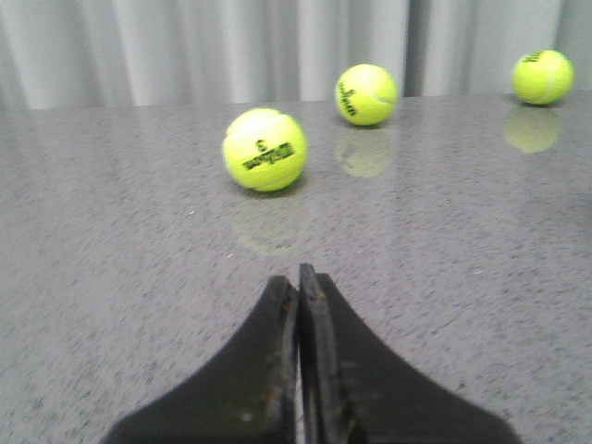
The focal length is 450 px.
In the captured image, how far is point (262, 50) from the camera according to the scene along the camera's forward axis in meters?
0.626

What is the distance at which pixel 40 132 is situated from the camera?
0.565 meters

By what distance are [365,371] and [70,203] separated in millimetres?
373

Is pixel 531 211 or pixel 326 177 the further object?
pixel 326 177

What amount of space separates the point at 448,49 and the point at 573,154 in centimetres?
25.8

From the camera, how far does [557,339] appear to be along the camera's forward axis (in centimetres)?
22.8

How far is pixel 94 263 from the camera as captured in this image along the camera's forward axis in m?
0.305

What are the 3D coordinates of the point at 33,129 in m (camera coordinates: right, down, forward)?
(-0.332, -0.090, 0.578)

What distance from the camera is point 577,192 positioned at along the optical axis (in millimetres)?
364

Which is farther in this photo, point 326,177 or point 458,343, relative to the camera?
point 326,177

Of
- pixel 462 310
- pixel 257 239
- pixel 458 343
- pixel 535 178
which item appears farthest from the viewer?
pixel 535 178

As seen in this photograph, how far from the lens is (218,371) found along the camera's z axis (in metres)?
0.073

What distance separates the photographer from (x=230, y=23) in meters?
0.592

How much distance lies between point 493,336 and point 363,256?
0.093m

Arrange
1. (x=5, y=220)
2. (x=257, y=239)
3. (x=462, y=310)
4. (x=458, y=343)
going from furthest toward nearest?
1. (x=5, y=220)
2. (x=257, y=239)
3. (x=462, y=310)
4. (x=458, y=343)

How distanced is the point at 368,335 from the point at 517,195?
32.4 centimetres

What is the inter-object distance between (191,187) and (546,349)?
294mm

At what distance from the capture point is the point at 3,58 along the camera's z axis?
61.9 centimetres

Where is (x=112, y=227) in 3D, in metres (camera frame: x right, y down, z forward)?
(-0.140, 0.019, 0.347)

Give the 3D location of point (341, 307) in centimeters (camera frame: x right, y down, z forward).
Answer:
(1.0, 2.3, 10.0)

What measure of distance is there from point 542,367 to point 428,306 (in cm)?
6.1

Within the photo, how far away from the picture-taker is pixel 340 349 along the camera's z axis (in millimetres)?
80

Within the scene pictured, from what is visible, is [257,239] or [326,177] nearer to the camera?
[257,239]
